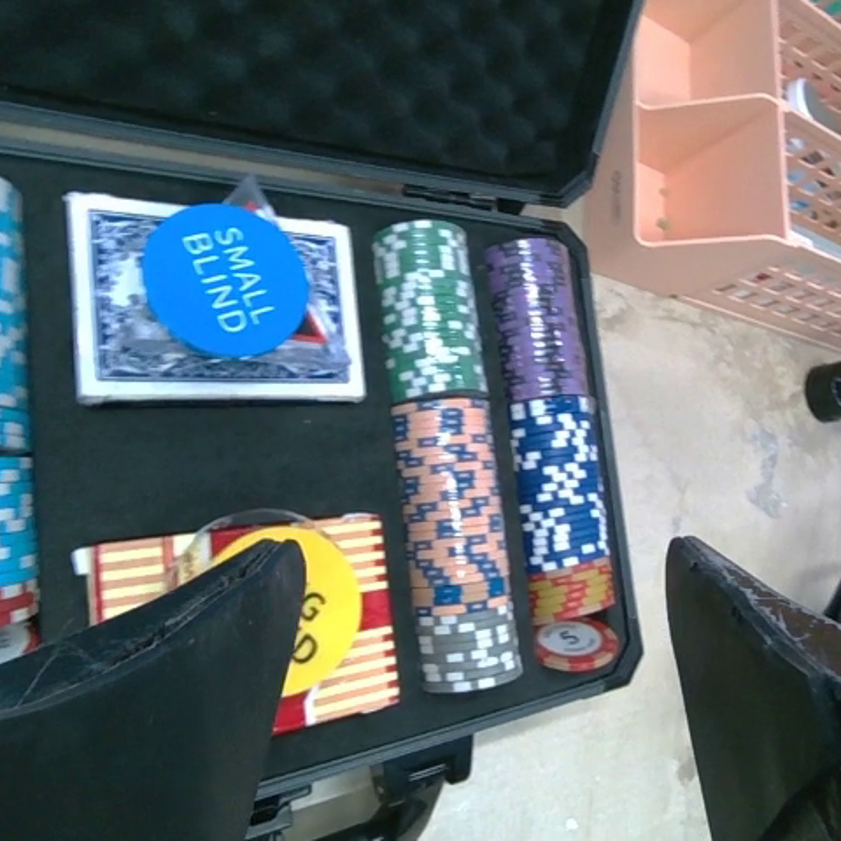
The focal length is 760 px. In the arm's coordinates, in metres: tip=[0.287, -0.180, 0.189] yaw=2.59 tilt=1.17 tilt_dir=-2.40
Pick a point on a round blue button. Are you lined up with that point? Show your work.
Round blue button: pixel (223, 267)
Where the gripper would land if it went straight down: (288, 581)
Gap right in the picture ≈ -0.036 m
Gap up in the picture ≈ 0.092 m
Picture right, in the arm's axes = (cos(yaw), sin(yaw)) = (cos(2.59), sin(2.59)) = (-0.852, 0.524)
Picture up, in the arm's axes = (-sin(yaw), cos(yaw)) = (-0.524, -0.852)
Move = gap right × picture right + gap up × picture up = -0.036 × (-0.852, 0.524) + 0.092 × (-0.524, -0.852) = (-0.018, -0.097) m
New position = tip + move = (0.287, -0.180) + (-0.018, -0.097) = (0.269, -0.277) m
Length of the move = √((-0.018)² + (-0.097)²) = 0.099 m
Lined up (within 0.02 m)? 0.099 ≥ 0.02, so no
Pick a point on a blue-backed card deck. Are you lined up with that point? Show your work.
Blue-backed card deck: pixel (141, 367)
Where the gripper would land if it went straight down: (288, 581)
Gap right in the picture ≈ -0.053 m
Gap up in the picture ≈ 0.061 m
Picture right, in the arm's axes = (cos(yaw), sin(yaw)) = (cos(2.59), sin(2.59)) = (-0.852, 0.524)
Picture up, in the arm's axes = (-sin(yaw), cos(yaw)) = (-0.524, -0.852)
Move = gap right × picture right + gap up × picture up = -0.053 × (-0.852, 0.524) + 0.061 × (-0.524, -0.852) = (0.013, -0.080) m
New position = tip + move = (0.287, -0.180) + (0.013, -0.080) = (0.300, -0.260) m
Length of the move = √(0.013² + (-0.080)²) = 0.081 m
Lined up (within 0.02 m)? 0.081 ≥ 0.02, so no
